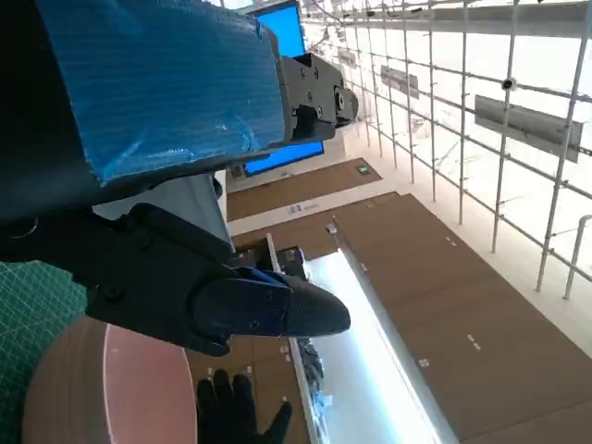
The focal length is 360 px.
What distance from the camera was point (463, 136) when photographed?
3656mm

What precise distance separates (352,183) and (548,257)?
7.646 feet

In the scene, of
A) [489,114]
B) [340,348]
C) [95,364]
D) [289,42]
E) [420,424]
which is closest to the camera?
[95,364]

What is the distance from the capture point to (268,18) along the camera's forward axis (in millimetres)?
1235

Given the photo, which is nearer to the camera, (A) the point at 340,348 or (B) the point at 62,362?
(B) the point at 62,362

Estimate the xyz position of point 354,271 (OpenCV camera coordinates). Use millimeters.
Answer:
(545, 429, 3306)

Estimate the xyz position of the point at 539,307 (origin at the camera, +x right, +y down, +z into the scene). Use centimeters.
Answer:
(177.9, 60.5, 260.9)

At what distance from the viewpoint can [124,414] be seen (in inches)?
13.19

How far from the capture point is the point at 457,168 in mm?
3859

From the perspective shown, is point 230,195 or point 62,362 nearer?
point 62,362

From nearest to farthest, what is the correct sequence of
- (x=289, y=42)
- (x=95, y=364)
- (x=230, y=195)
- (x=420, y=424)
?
1. (x=95, y=364)
2. (x=289, y=42)
3. (x=420, y=424)
4. (x=230, y=195)

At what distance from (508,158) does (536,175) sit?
306mm

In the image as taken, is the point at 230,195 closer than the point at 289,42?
No

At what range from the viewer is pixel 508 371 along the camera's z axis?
2220 mm

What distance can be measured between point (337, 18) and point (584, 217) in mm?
3750

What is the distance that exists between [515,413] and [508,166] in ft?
6.890

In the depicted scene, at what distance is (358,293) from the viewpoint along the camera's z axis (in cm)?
314.2

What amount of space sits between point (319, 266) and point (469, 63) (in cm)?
237.7

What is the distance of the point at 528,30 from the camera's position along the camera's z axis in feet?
8.677

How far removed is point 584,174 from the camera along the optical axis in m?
2.559

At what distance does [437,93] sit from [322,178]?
178.4 centimetres

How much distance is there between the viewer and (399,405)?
90.79 inches

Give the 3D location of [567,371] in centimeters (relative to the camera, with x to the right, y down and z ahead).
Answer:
(163.4, 88.2, 215.3)
